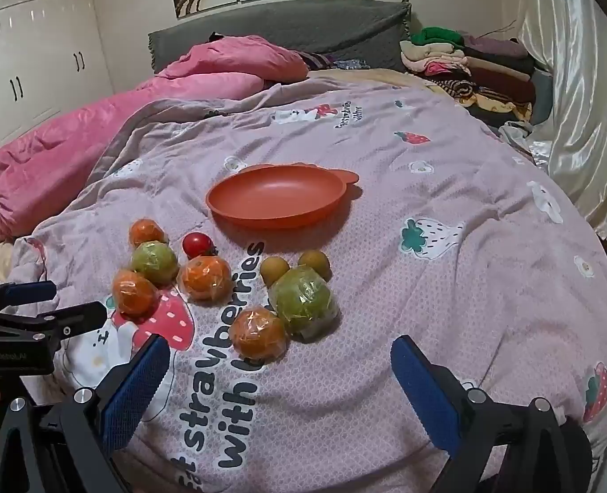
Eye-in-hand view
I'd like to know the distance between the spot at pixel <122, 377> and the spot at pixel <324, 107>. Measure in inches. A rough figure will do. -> 27in
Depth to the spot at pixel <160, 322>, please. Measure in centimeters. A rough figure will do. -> The depth is 20cm.
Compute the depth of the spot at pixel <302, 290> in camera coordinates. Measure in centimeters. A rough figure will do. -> Close to 19cm.
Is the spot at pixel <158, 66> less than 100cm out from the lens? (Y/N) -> N
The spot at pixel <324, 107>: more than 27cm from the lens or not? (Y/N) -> Y
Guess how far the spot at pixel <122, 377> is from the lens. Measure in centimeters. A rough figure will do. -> 7cm, roughly.
